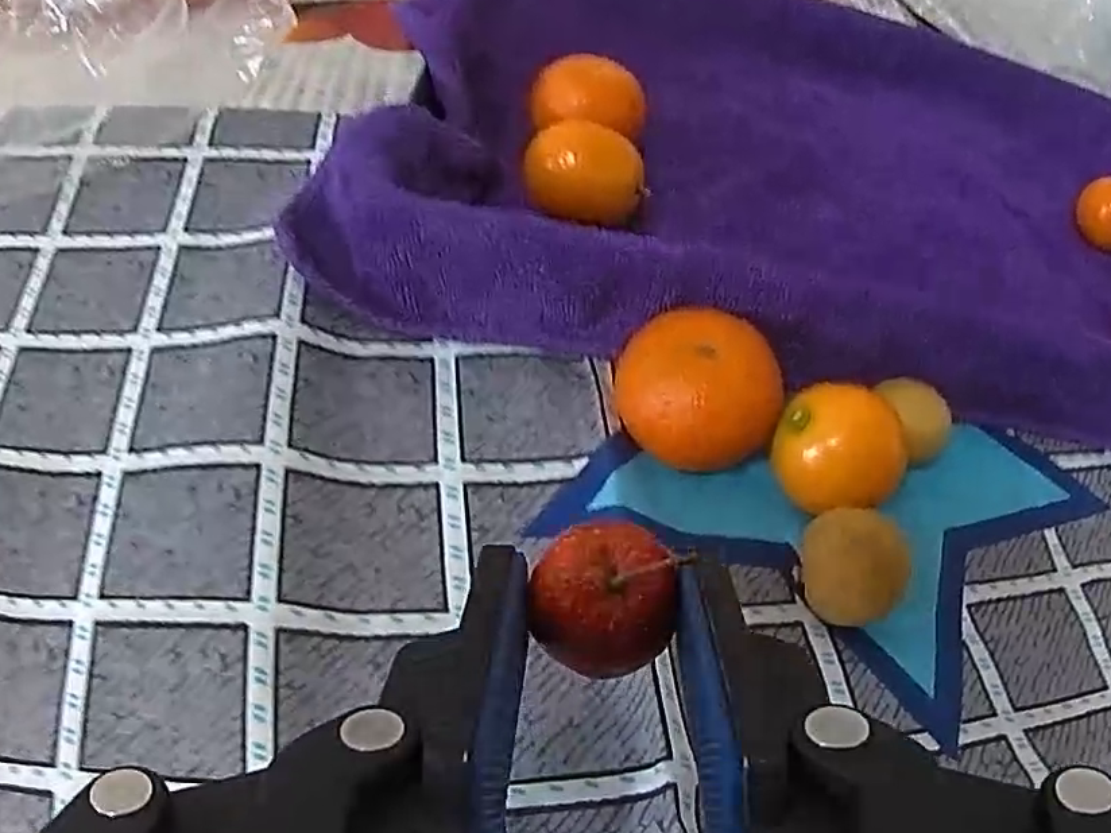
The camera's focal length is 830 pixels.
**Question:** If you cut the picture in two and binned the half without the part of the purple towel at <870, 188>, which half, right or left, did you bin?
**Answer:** left

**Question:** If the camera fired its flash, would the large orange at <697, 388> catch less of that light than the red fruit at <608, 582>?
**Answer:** yes

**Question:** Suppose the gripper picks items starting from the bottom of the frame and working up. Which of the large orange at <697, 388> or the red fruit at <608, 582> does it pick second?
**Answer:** the large orange

